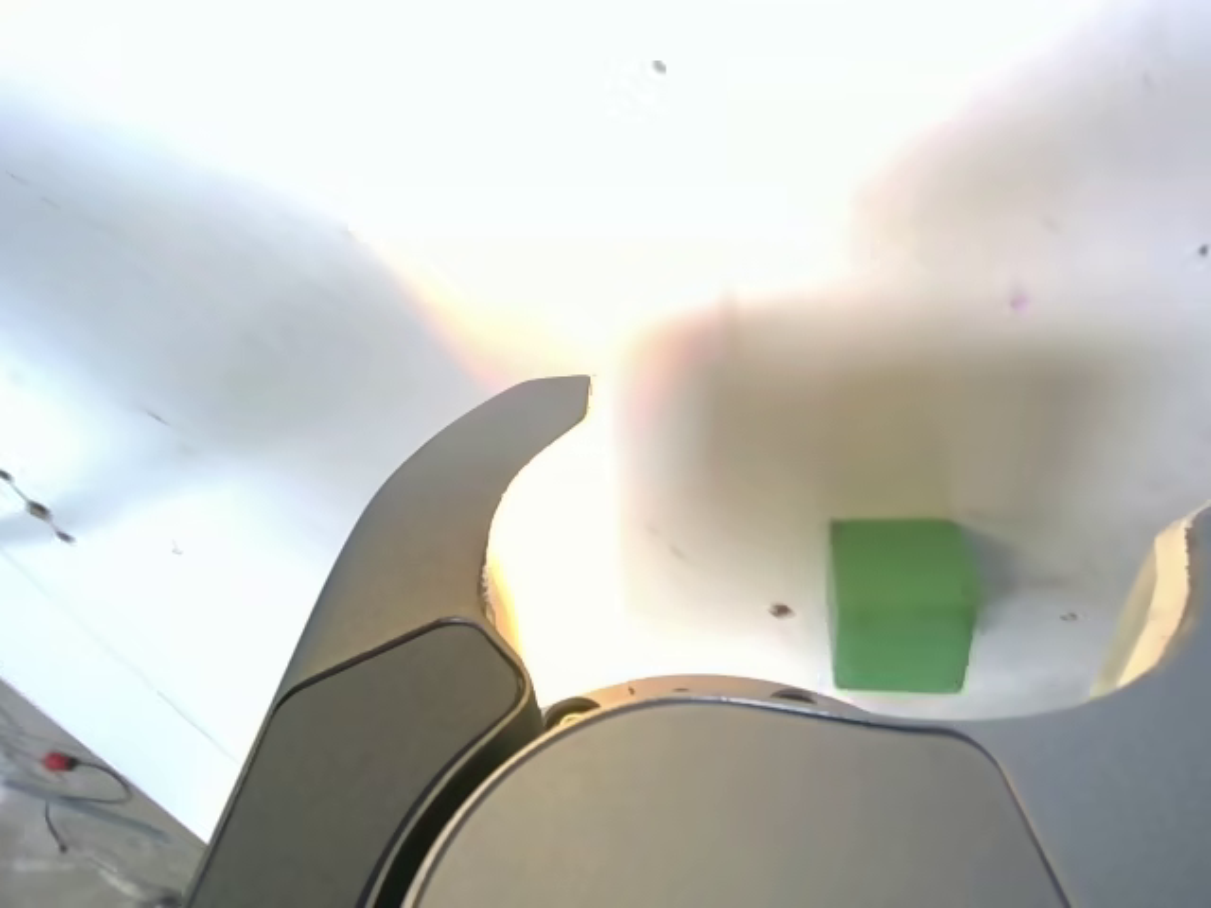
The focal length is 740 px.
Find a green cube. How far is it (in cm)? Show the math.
Pixel: (905, 606)
Opposite edges: (829, 606), (979, 606)
Apparent size = 979 − 829 = 150 px
Real size ≈ 4.1 cm
Distance from the camera = focal length × real size ÷ apparent size = 740 × 4.1 ÷ 150 = 20.2 cm
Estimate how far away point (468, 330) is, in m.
0.234
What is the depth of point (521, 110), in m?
0.193
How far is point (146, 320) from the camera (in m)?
0.258
